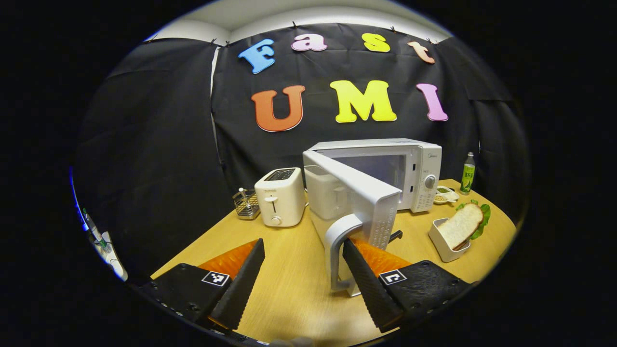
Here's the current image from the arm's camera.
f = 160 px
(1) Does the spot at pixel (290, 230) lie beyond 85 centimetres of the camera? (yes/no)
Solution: no
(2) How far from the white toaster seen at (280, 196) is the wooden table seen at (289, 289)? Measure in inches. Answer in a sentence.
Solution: The wooden table seen at (289, 289) and the white toaster seen at (280, 196) sit about 10.3 inches from each other.
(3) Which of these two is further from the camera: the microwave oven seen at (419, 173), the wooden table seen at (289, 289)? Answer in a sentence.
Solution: Checking the microwave oven seen at (419, 173) against the wooden table seen at (289, 289), the farther from the camera turns out to be the microwave oven.
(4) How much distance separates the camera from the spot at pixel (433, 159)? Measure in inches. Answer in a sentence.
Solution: The camera sees the spot at pixel (433, 159) at a depth of 12.6 inches.
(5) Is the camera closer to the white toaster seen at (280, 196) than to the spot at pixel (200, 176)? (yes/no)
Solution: yes
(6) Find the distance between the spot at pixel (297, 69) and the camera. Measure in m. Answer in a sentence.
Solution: The spot at pixel (297, 69) is at a depth of 0.672 metres.
